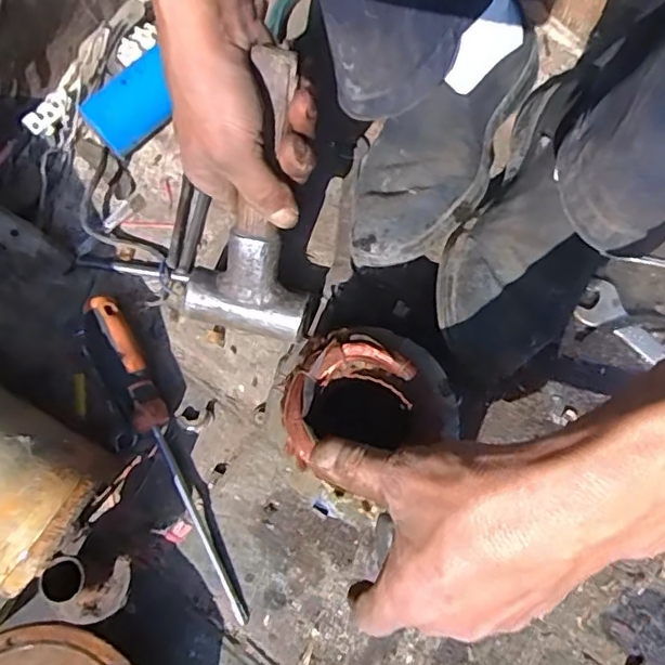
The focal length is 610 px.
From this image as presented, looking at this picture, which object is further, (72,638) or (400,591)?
(72,638)

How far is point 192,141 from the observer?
1.117 feet

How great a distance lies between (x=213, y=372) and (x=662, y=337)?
33.6 cm

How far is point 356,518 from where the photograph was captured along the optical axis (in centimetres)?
35.2

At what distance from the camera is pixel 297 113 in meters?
0.350

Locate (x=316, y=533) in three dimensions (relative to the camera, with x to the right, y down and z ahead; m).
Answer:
(-0.011, 0.140, 0.423)

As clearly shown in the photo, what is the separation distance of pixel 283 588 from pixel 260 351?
17.1 cm

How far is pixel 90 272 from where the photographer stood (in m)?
0.496

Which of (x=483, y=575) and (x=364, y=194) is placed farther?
(x=364, y=194)

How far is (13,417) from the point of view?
1.165 ft

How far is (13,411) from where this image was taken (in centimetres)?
35.8

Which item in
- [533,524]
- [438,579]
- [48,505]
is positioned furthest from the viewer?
[48,505]

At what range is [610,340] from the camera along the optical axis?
0.452 m

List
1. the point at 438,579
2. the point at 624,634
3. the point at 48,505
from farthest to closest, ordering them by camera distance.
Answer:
the point at 624,634
the point at 48,505
the point at 438,579

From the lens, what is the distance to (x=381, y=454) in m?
0.295

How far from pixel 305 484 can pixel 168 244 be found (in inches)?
9.62

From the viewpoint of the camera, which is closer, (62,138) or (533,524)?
(533,524)

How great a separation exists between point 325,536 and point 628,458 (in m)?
0.259

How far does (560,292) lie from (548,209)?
5.8cm

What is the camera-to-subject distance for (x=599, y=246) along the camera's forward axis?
1.104 feet

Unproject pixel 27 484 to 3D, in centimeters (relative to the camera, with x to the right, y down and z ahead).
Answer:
(-17.4, 8.7, 34.5)

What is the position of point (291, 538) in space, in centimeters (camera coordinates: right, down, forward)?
(-2.8, 14.4, 42.3)

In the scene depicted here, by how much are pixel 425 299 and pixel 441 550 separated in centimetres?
24.8
